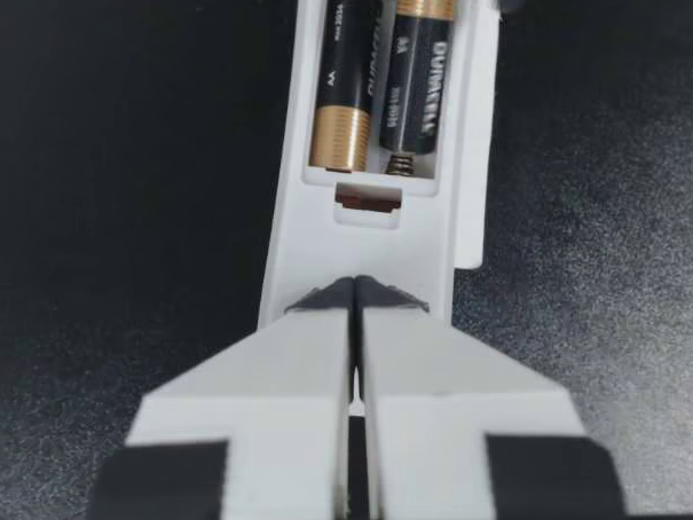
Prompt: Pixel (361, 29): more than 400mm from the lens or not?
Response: No

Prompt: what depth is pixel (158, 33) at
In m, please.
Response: 0.201m

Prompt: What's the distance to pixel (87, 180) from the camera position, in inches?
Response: 7.8in

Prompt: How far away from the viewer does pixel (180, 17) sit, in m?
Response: 0.201m

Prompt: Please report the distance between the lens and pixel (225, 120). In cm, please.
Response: 19.8cm

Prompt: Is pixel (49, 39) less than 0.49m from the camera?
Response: Yes

